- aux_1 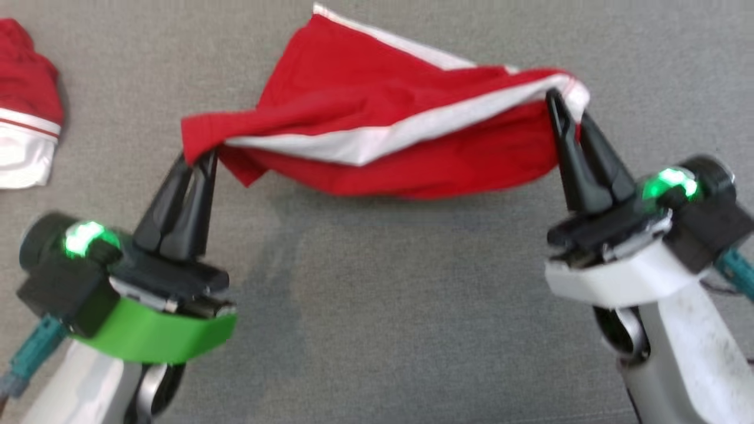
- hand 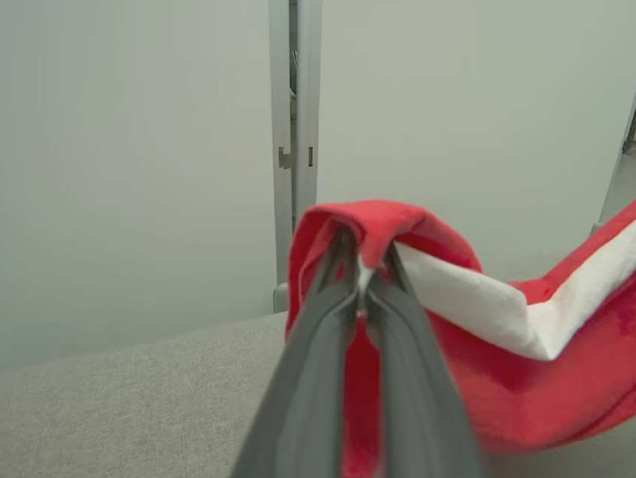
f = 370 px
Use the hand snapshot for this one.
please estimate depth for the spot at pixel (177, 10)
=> 494 mm
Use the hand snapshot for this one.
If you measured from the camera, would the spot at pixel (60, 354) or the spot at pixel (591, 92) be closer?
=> the spot at pixel (60, 354)
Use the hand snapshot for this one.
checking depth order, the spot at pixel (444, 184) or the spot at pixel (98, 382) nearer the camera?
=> the spot at pixel (98, 382)
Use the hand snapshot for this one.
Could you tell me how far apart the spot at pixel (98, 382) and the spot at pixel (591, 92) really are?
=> 1119 mm
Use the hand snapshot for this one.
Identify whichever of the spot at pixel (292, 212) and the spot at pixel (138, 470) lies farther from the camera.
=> the spot at pixel (292, 212)
